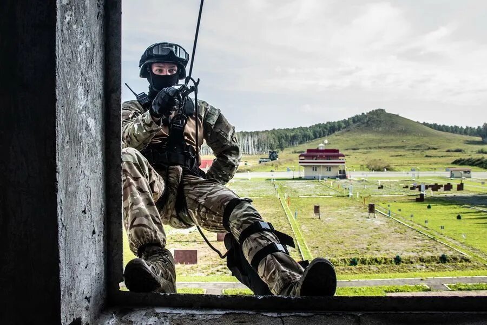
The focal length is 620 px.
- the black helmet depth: 11.7 ft
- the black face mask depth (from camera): 11.8 ft
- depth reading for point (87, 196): 6.7 ft
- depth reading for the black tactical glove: 10.1 ft
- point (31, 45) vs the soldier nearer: Point (31, 45)
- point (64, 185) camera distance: 6.3 ft
